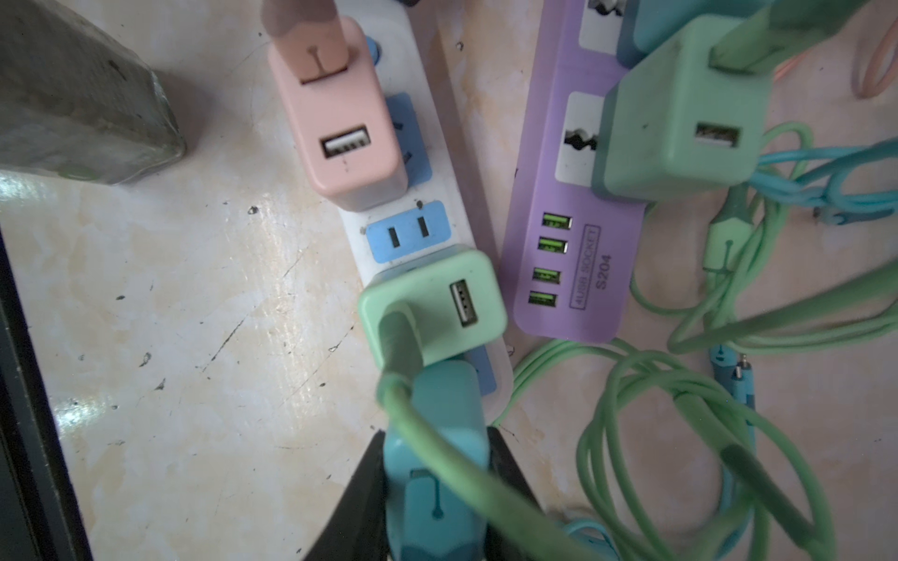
Prompt: Check whether the green adapter at pixel [684, 113] lies right of the TCP.
Response: Yes.

Prompt: The white power strip at pixel [394, 32] closer than 200 mm to the fingertips?
Response: Yes.

Prompt: Given the wrist camera frame, should the end effector be moved up or down to point directly at the green adapter at pixel [684, 113]? Answer in a sentence.
Response: That's a move up.

